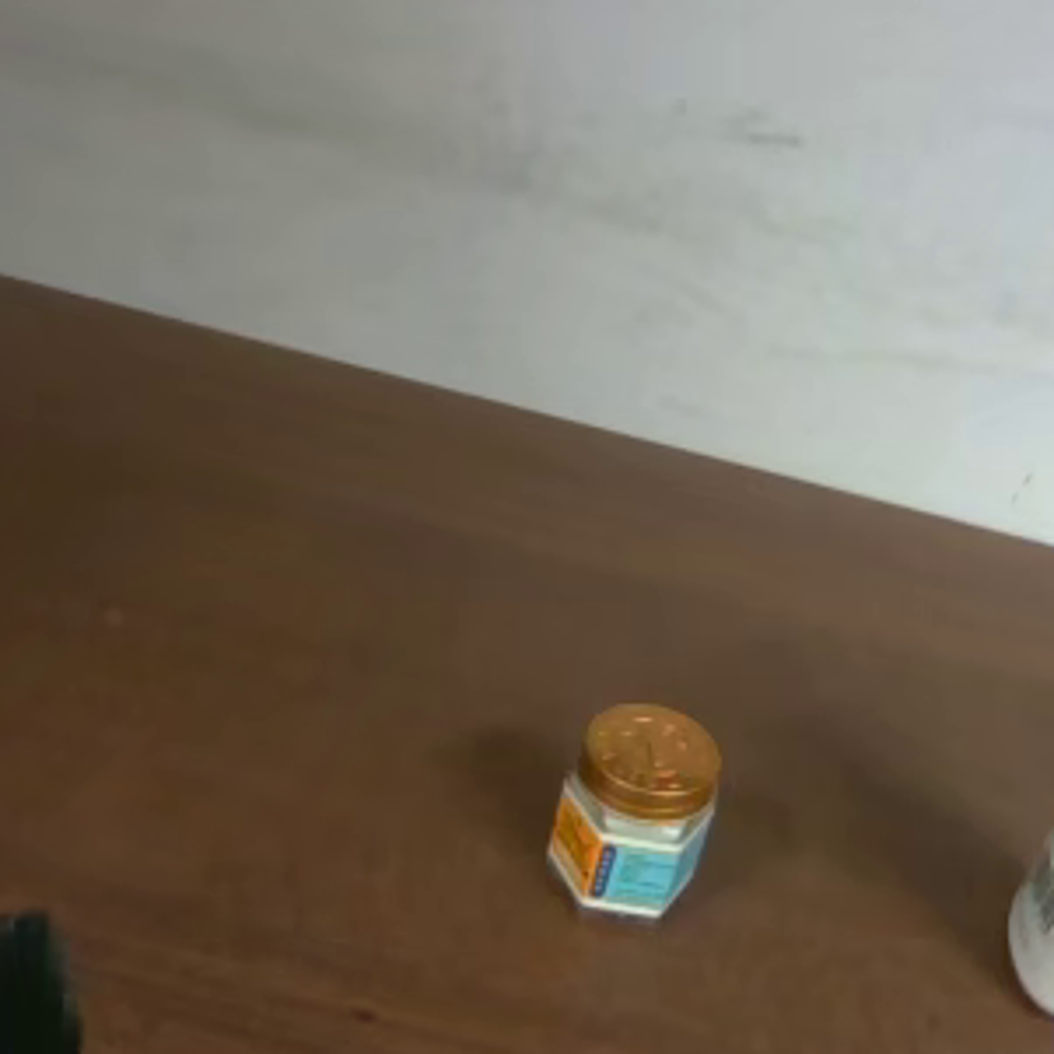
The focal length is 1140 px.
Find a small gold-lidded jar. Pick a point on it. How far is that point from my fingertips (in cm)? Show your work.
Where the fingertips would meet: pixel (624, 965), depth ≈ 9.5 cm
Small gold-lidded jar: pixel (635, 817), depth ≈ 30.3 cm
Forward = object depth - fingertip depth = 30.3 - 9.5 = 20.8 cm
Right of the fingertips ≈ 0.1 cm
Down from the fingertips ≈ 3.4 cm
Straight-line distance = sqrt(forward^2 + right^2 + down^2) = sqrt(20.8^2 + 0.1^2 + 3.4^2) = 21.1 cm
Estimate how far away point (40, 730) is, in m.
0.34
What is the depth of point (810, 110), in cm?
54.4
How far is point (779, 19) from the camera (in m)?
0.53
